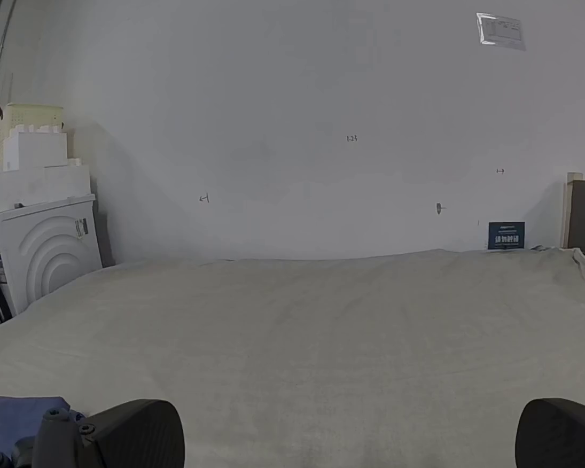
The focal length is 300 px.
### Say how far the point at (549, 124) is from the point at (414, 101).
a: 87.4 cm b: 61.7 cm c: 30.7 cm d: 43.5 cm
b

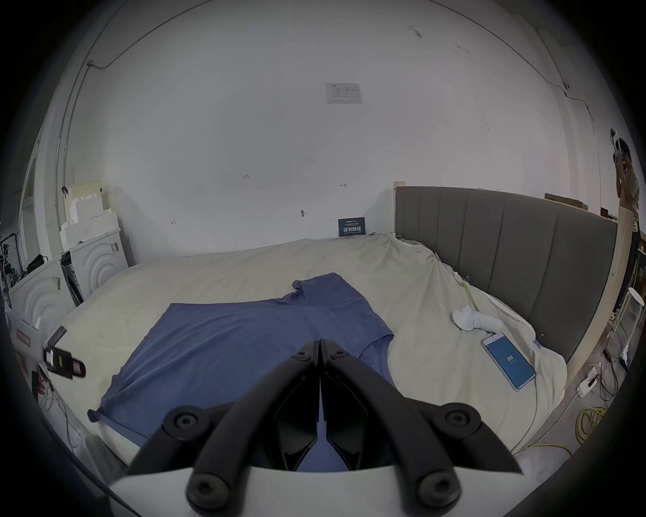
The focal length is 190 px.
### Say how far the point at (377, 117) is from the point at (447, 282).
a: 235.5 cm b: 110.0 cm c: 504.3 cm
b

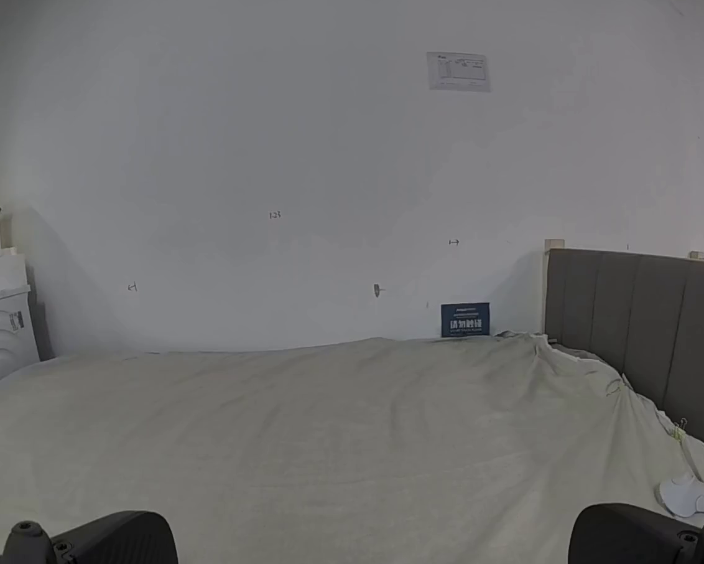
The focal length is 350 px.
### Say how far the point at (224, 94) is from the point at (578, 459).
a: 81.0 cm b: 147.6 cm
b

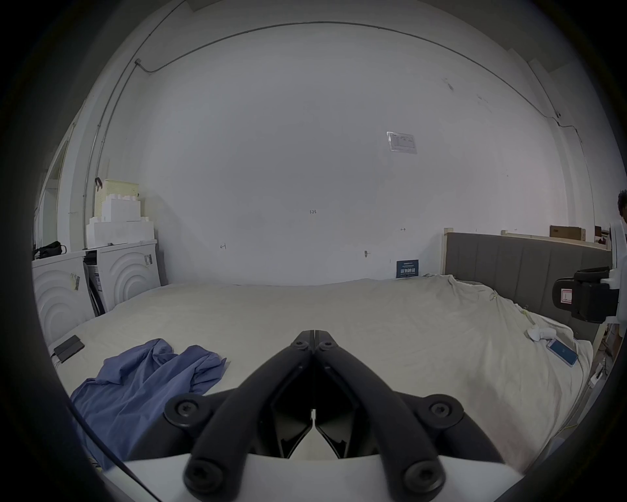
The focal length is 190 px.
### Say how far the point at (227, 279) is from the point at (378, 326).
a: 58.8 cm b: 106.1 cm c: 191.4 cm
b

